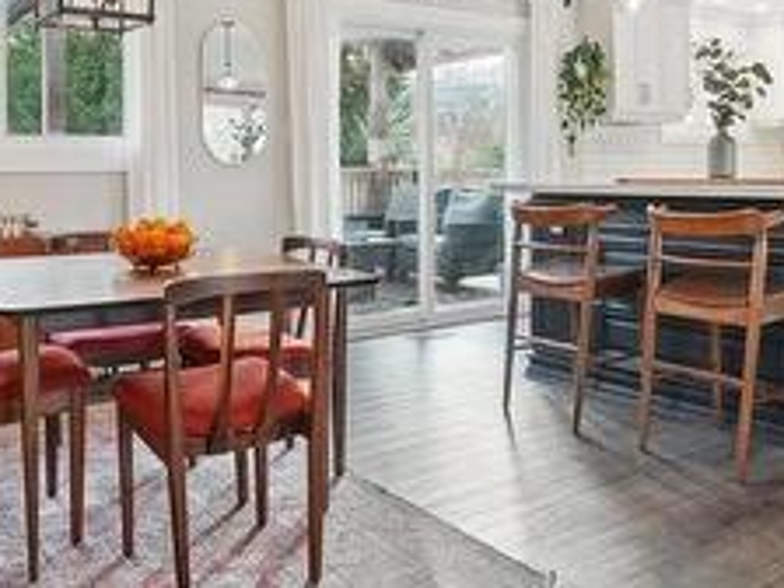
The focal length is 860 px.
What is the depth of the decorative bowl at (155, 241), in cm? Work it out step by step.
Endpoints: (113, 242), (197, 242)
Actual span ≈ 25.8 cm
Span in the image = 197 - 113 = 84 px
Distance = focal length * actual span / span in the image = 860 * 25.8 / 84 = 264.1 cm
